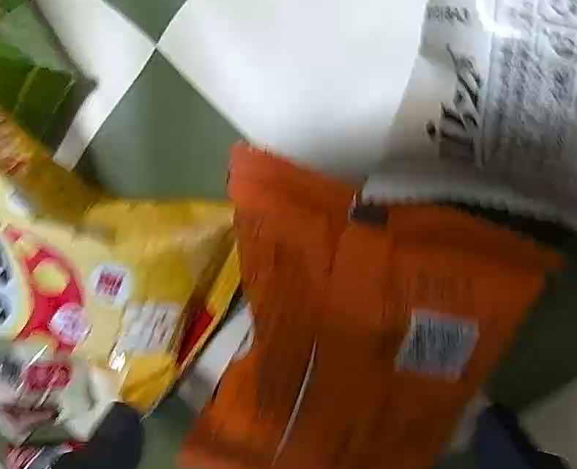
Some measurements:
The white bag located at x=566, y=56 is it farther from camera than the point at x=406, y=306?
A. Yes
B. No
B
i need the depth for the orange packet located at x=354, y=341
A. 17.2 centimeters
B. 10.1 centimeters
B
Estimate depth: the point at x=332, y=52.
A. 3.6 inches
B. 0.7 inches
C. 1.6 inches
A
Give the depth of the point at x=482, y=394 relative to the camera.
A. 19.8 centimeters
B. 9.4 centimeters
B
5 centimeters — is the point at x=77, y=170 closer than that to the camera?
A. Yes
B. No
B
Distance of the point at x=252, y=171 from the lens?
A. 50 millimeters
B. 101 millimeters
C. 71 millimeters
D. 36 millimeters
B
